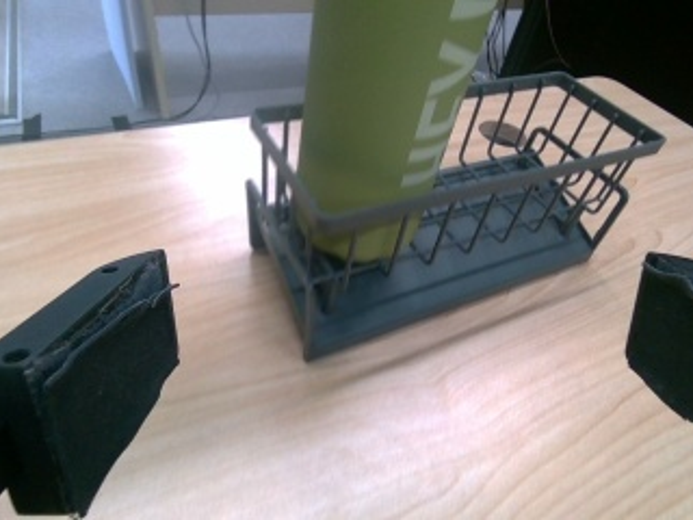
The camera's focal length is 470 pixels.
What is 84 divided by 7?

It's 12

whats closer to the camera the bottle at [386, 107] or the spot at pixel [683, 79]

The bottle at [386, 107] sits closer.

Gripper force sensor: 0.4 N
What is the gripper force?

0.4 N

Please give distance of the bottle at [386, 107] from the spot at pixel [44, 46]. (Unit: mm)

Straight line: 2163 millimetres.

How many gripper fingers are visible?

Two gripper fingers are visible.

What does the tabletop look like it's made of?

Wood

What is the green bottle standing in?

The green bottle is standing in a dark wire basket.

